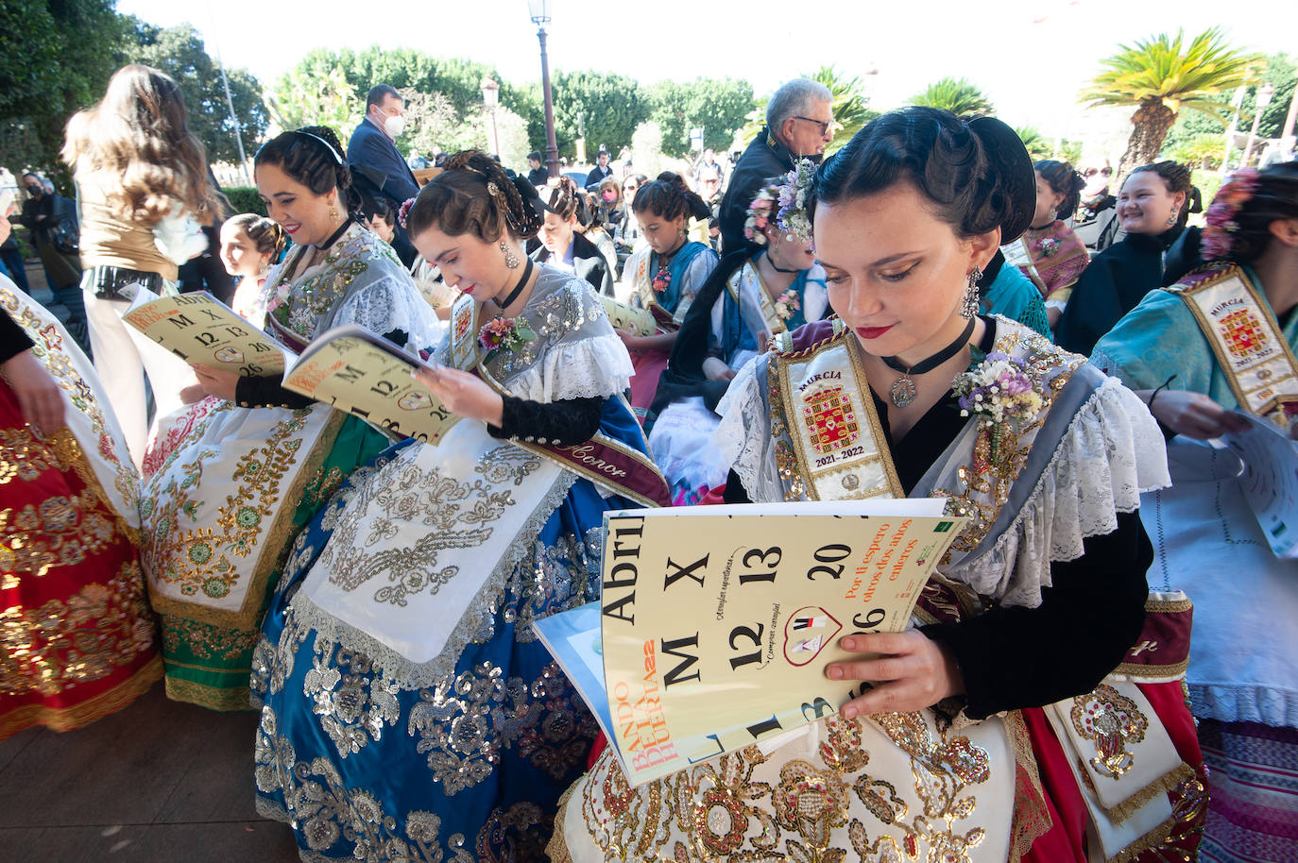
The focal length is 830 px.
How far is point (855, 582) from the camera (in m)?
0.682
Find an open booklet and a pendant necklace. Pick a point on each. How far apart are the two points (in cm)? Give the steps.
Open booklet: at (736, 619), depth ≈ 66.7 cm
Pendant necklace: at (920, 367), depth ≈ 87.3 cm
Gap in the image plane ≈ 30.6 cm
Depth gap = 87.3 - 66.7 = 20.6 cm
Distance = √(gap in the image plane² + depth gap²) = √(30.6² + 20.6²) = 36.9 cm
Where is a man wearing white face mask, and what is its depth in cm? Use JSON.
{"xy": [382, 156], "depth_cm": 340.5}
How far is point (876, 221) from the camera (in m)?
0.764
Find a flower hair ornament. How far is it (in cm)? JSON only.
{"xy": [1227, 211], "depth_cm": 113.9}
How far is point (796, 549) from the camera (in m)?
0.645
